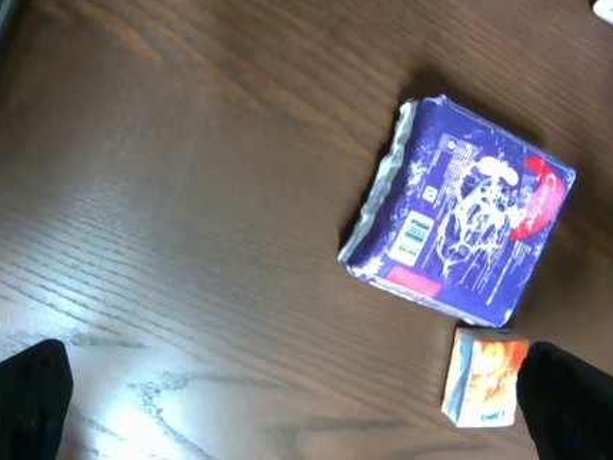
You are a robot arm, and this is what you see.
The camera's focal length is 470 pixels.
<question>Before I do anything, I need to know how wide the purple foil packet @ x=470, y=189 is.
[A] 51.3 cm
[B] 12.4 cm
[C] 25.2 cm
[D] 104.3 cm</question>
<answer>[B] 12.4 cm</answer>
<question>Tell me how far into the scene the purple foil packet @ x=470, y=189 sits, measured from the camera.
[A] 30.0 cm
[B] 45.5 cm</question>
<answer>[A] 30.0 cm</answer>
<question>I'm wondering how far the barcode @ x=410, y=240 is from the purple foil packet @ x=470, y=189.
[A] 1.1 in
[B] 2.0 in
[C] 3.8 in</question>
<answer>[B] 2.0 in</answer>
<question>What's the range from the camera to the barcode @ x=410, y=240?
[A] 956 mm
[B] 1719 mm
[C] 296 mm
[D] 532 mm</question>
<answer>[C] 296 mm</answer>
